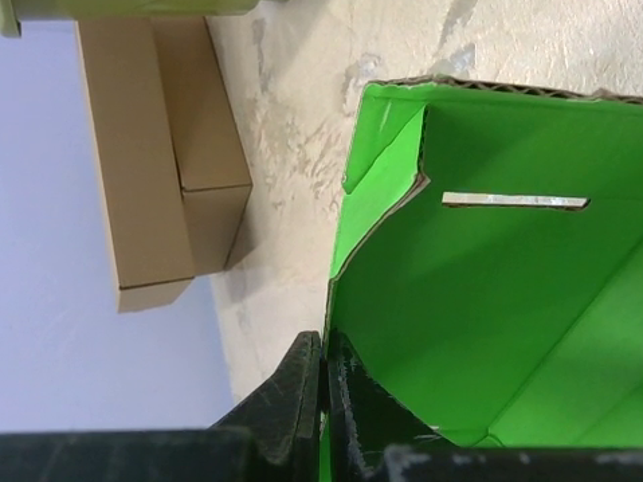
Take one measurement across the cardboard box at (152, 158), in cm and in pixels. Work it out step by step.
Physical size ≈ 12.3 cm
Edges: (98, 167), (240, 146)
Size in the image = √((240 - 98)² + (167 - 146)²) = 144 px
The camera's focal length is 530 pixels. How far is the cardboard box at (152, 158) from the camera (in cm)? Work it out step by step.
Depth = focal length · physical size / size in the image = 530 · 12.3 / 144 = 45.3 cm
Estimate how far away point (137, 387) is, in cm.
67.4
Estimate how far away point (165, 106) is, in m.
0.46
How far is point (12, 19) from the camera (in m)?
0.27
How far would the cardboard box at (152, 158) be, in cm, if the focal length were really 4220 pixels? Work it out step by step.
Depth = focal length · physical size / size in the image = 4220 · 12.3 / 144 = 360.5 cm
